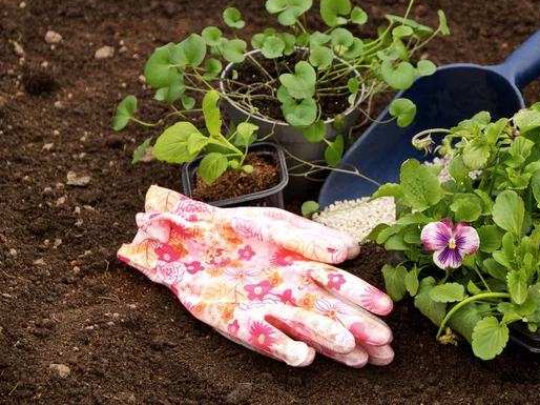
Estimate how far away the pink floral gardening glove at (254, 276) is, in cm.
147.7
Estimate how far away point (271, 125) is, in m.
1.576
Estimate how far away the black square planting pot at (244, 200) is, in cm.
153.7
